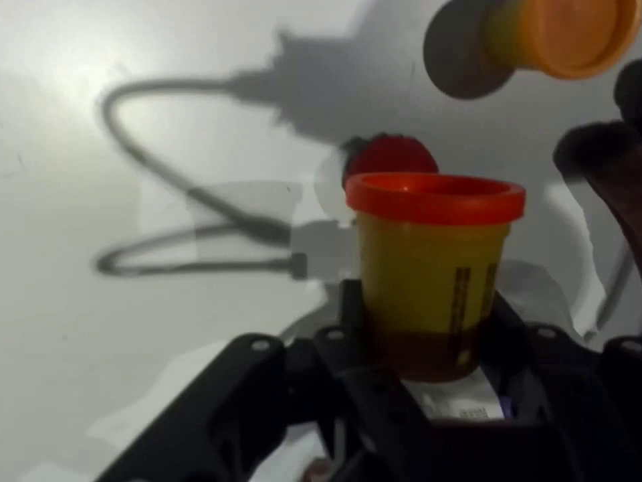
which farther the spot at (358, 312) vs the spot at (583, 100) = the spot at (583, 100)
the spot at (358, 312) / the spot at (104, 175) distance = 0.159 meters
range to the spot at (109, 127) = 0.232 meters
